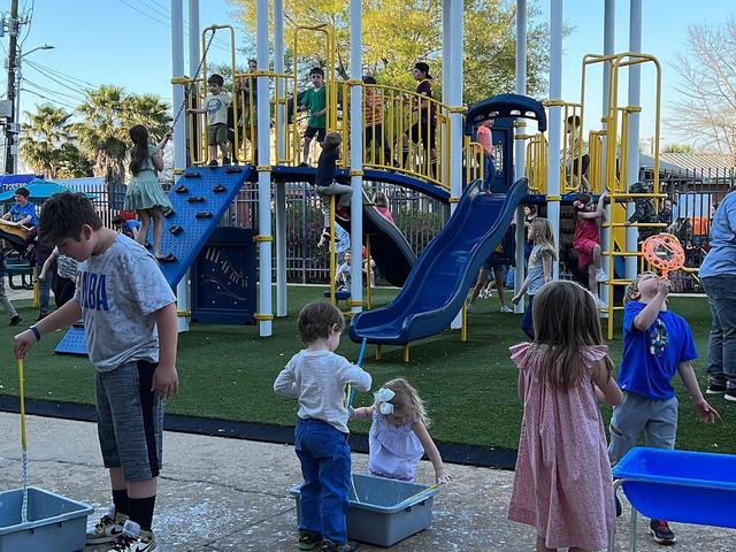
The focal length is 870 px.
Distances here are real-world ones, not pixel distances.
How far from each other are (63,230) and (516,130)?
11.8m

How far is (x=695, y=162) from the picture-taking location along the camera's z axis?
40938 millimetres

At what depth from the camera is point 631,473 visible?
310 centimetres

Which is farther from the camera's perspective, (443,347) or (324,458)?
(443,347)

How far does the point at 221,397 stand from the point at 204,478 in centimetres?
220

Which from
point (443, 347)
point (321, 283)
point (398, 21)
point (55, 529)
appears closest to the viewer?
point (55, 529)

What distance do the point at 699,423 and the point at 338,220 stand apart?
645 centimetres

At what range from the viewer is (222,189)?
10953 mm

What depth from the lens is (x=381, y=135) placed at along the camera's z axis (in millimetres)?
11945

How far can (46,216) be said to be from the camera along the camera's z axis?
3580 millimetres

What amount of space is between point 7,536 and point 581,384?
235cm

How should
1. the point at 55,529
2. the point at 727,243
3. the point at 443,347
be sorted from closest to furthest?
the point at 55,529, the point at 727,243, the point at 443,347

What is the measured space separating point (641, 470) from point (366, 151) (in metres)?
9.17

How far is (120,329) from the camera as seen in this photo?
3.67 meters

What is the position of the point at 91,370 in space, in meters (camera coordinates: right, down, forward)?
(-2.70, 0.93, 8.48)

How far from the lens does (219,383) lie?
7.70 meters

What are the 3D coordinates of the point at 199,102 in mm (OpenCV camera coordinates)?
(-2364, -2429, 12180)

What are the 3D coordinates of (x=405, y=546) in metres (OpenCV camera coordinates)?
(0.17, 1.20, 3.84)

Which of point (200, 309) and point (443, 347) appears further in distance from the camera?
point (200, 309)

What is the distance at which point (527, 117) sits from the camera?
12711 mm

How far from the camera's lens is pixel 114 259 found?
3.65 metres

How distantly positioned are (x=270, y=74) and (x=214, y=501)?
280 inches

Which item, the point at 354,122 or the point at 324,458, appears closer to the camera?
the point at 324,458
